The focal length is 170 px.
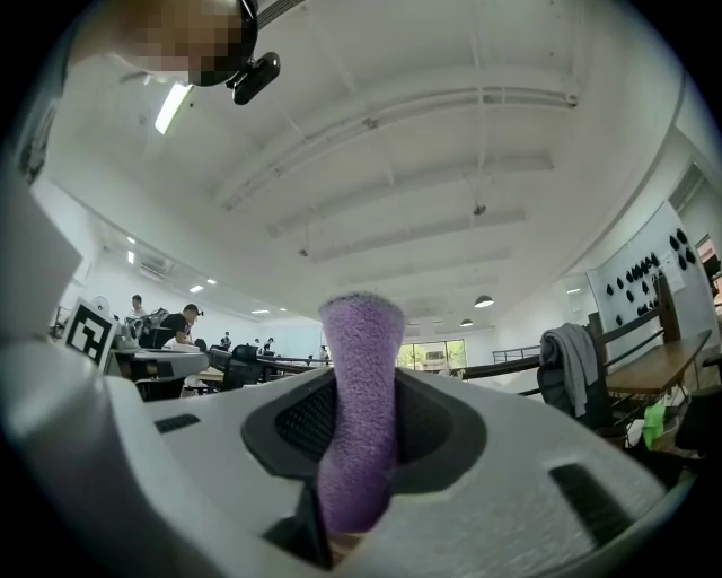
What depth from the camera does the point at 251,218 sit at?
9.807 ft

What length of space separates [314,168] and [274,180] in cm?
62.5

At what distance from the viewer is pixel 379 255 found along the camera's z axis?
14.480 ft

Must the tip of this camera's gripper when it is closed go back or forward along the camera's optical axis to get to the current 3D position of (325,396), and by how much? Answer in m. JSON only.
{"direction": "back", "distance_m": 0.025}

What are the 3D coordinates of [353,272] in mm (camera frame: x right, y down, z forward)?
(-258, -339, 5193)

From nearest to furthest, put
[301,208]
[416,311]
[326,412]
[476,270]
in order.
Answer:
[326,412] → [301,208] → [476,270] → [416,311]

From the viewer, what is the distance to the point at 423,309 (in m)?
6.713

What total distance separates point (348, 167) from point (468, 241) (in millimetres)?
3194

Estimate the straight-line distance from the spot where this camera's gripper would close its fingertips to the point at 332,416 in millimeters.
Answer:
36

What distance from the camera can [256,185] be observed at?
2217 millimetres

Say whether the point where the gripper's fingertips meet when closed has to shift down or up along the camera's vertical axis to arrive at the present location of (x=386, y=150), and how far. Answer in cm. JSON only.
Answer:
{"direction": "up", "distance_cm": 191.2}

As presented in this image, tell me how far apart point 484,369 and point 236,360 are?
2331mm

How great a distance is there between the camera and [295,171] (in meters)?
2.198

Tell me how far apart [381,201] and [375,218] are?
18.96 inches

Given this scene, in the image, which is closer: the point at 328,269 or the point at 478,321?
the point at 328,269

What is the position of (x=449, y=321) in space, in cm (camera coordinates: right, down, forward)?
(353.5, 152.0, 630.9)

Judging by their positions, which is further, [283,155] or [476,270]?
[476,270]

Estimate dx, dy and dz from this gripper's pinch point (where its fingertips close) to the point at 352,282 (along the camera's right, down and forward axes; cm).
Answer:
(-31.5, -8.0, 560.5)

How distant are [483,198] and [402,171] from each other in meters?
1.686

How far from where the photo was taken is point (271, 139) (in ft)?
5.335

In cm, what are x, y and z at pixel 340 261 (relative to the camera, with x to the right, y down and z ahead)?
(-61.4, -62.5, 469.2)

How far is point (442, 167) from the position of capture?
2.198m

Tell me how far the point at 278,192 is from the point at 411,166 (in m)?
2.226

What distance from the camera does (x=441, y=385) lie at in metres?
0.073

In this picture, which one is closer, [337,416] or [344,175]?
[337,416]

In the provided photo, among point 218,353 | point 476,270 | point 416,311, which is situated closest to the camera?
point 218,353

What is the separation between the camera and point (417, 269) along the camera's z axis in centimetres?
480.5
